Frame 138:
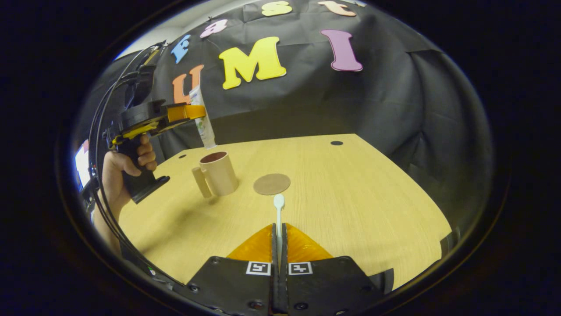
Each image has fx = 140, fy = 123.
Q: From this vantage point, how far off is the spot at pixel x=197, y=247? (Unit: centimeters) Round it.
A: 15 centimeters
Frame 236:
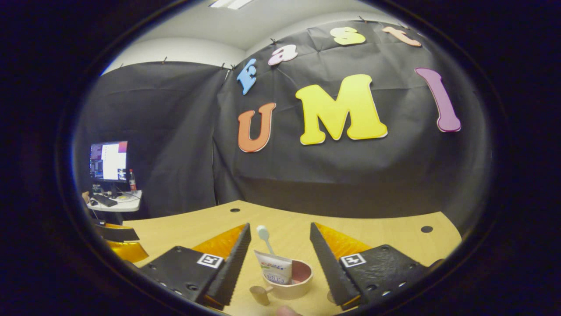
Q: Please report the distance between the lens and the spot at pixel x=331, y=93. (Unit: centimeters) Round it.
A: 51 centimeters
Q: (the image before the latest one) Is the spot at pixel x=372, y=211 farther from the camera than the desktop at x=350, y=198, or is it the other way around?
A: the desktop at x=350, y=198
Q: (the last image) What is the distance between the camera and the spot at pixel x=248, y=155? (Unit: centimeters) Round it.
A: 85 centimeters
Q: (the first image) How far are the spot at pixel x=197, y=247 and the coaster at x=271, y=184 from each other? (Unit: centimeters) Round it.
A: 22 centimeters
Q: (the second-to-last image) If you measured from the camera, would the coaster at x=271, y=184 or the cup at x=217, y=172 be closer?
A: the cup
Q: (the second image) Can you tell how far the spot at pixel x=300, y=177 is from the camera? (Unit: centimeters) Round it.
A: 60 centimeters
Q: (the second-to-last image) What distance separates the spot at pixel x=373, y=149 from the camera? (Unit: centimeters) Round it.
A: 42 centimeters
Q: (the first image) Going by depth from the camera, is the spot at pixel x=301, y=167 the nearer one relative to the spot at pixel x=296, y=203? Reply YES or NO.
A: NO
